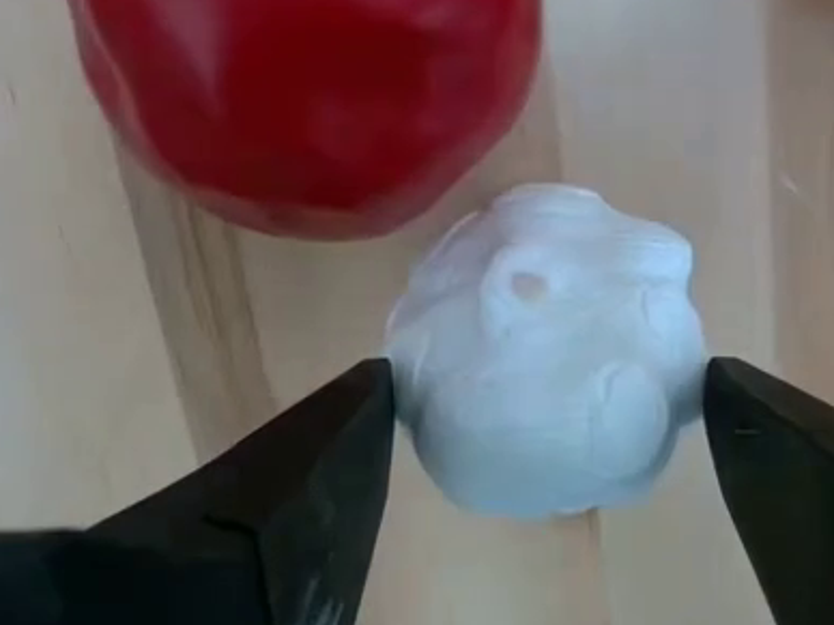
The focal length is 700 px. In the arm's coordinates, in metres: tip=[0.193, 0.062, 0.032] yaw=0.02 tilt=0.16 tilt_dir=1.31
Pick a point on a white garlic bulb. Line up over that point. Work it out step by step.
White garlic bulb: at (547, 381)
Where the gripper would land: (557, 390)
Offset right in the image ~ -0.003 m
Offset up in the image ~ 0.005 m
Image right, in the arm's axes = (cos(yaw), sin(yaw)) = (cos(0.02), sin(0.02)) = (1.000, 0.020)
Image up, in the arm's axes = (-sin(yaw), cos(yaw)) = (-0.020, 1.000)
Move = offset right * image right + offset up * image up = -0.003 * (1.000, 0.020) + 0.005 * (-0.020, 1.000) = (-0.003, 0.005) m
New position = tip + move = (0.193, 0.062) + (-0.003, 0.005) = (0.190, 0.067) m
Length of the move = sqrt((-0.003)**2 + 0.005**2) = 0.006 m
Lined up before moving (within 0.02 m)? 0.006 < 0.02, so yes
